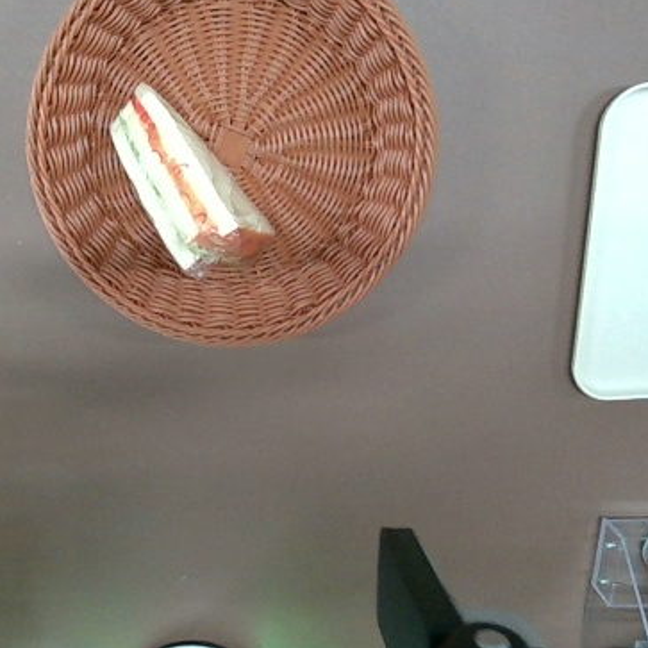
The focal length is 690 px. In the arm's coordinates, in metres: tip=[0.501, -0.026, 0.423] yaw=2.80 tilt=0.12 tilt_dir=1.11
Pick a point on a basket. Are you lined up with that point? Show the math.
Basket: at (343, 75)
Where the gripper would land: (216, 264)
Gap right in the picture: about 0.093 m
Gap up in the picture: about 0.122 m
Picture right, in the arm's axes = (cos(yaw), sin(yaw)) = (cos(2.80), sin(2.80)) = (-0.942, 0.335)
Picture up, in the arm's axes = (-sin(yaw), cos(yaw)) = (-0.335, -0.942)
Move = gap right * picture right + gap up * picture up = 0.093 * (-0.942, 0.335) + 0.122 * (-0.335, -0.942) = (-0.128, -0.084) m
New position = tip + move = (0.501, -0.026) + (-0.128, -0.084) = (0.373, -0.110) m
Length of the move = sqrt((-0.128)^2 + (-0.084)^2) = 0.153 m
Lined up (within 0.02 m)? 0.153 >= 0.02, so no
